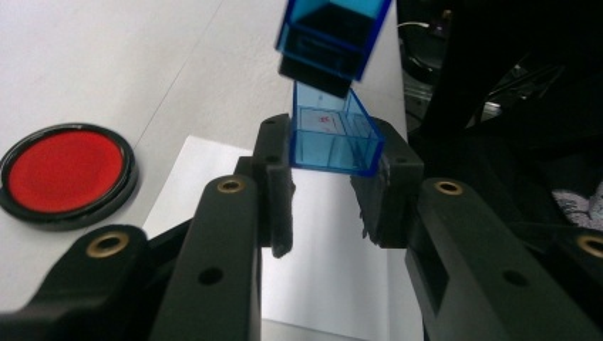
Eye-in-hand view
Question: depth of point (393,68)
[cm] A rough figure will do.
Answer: 32 centimeters, roughly.

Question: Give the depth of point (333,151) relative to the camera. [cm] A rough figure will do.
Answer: Approximately 9 centimeters.

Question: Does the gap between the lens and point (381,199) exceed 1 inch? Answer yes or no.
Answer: yes

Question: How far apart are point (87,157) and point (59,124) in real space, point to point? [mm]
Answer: roughly 48 millimeters

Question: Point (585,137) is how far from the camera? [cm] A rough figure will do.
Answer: 28 centimeters, roughly.

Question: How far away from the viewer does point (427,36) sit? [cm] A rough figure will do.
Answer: 84 centimeters or so.

